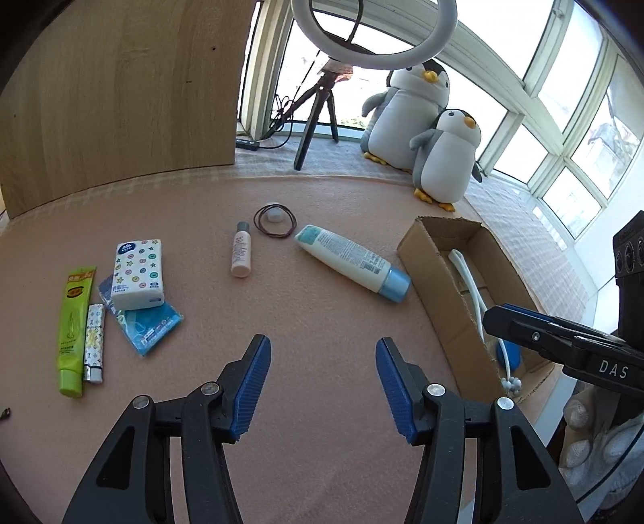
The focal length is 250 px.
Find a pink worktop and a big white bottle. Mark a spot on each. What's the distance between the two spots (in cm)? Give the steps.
Pink worktop: pixel (322, 306), depth ≈ 26.6 cm
Big white bottle: pixel (346, 256), depth ≈ 28.5 cm
Offset in the image plane ≈ 6.3 cm
Depth offset = 28.5 − 26.6 = 1.9 cm
Total distance = √(offset in the image plane² + depth offset²) = √(6.3² + 1.9²) = 6.6 cm
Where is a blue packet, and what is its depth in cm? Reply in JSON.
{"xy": [149, 327], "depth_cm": 19.2}
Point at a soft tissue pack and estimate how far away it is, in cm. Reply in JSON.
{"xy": [138, 272], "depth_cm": 19.1}
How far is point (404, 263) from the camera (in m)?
0.334
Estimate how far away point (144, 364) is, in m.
0.176
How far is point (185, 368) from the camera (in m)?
0.188
